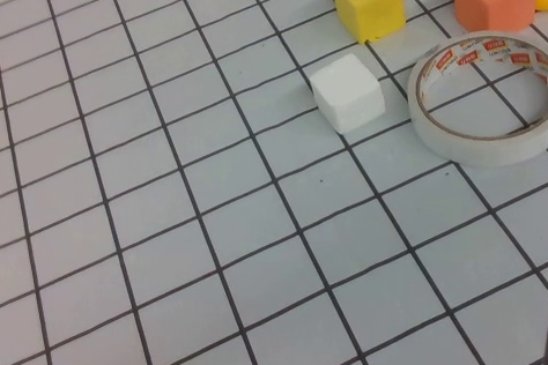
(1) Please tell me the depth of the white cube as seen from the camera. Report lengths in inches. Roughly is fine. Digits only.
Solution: 16
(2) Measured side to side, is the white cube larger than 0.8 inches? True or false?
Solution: true
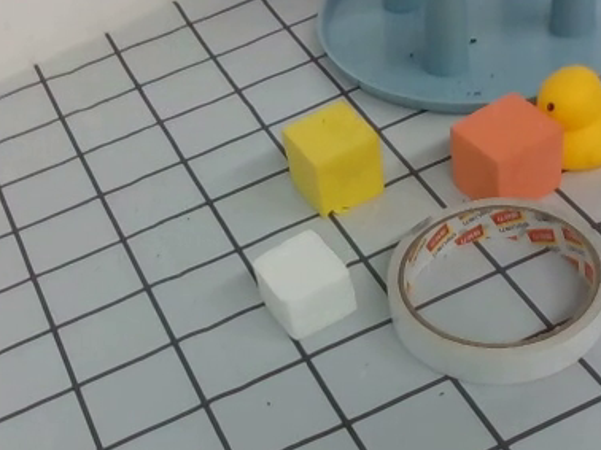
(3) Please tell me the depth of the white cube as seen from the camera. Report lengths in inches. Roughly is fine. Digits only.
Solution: 16
